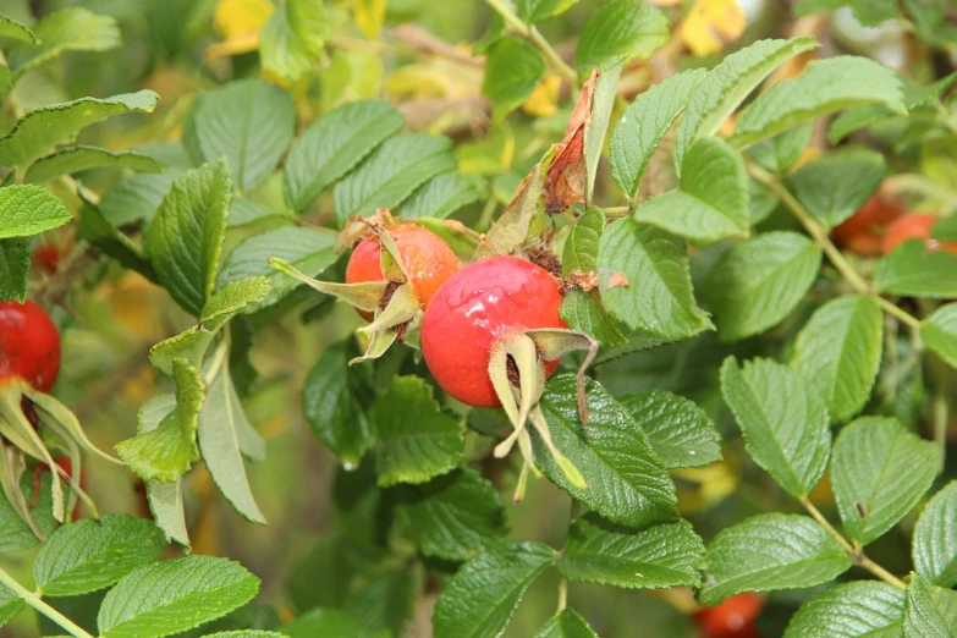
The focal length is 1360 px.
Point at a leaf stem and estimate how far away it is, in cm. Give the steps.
Location: (828, 243)
Edges: (748, 161), (911, 326)
Span in the image = √((911 − 748)² + (326 − 161)²) = 232 px
Physical span ≈ 5.4 cm
Depth = focal length × physical span / span in the image = 1360 × 5.4 / 232 = 31.7 cm
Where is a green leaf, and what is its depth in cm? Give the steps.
Location: (818, 97)
Edges: (737, 122), (894, 72)
Span in the image = √((894 − 737)² + (122 − 72)²) = 165 px
Physical span ≈ 2.8 cm
Depth = focal length × physical span / span in the image = 1360 × 2.8 / 165 = 23.1 cm
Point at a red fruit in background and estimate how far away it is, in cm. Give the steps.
Location: (484, 322)
Edges: (435, 379), (534, 264)
Span in the image = √((534 − 435)² + (379 − 264)²) = 152 px
Physical span ≈ 2.6 cm
Depth = focal length × physical span / span in the image = 1360 × 2.6 / 152 = 23.3 cm
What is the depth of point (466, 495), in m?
0.29
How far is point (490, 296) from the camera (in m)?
0.23
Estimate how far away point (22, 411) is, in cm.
27.0
